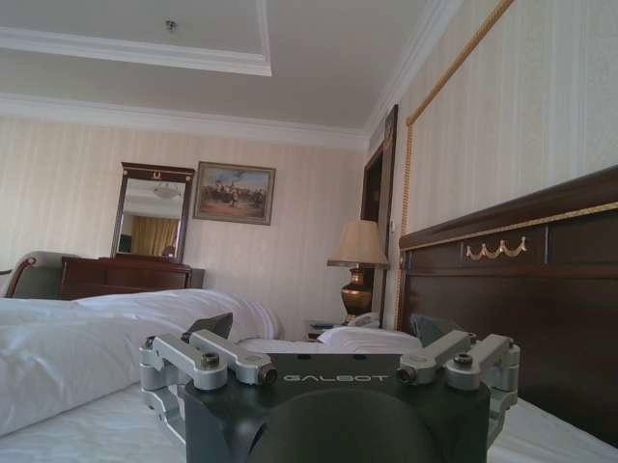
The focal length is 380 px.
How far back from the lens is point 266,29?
~251.6 cm
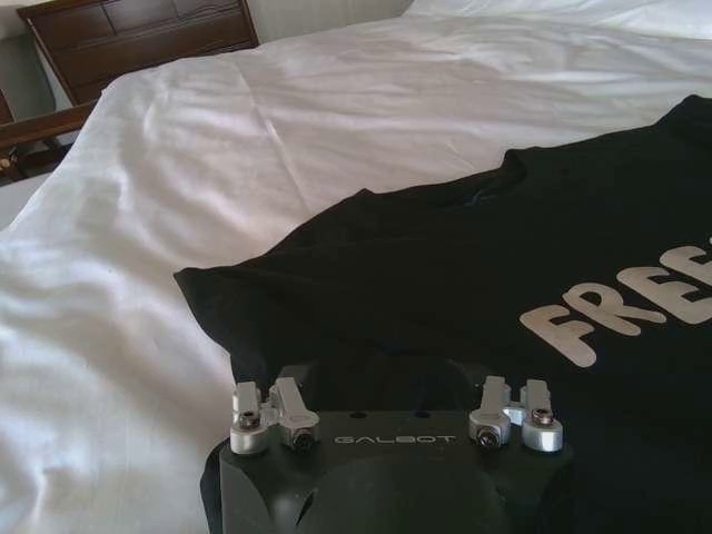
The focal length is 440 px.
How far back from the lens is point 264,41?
~304.6 cm
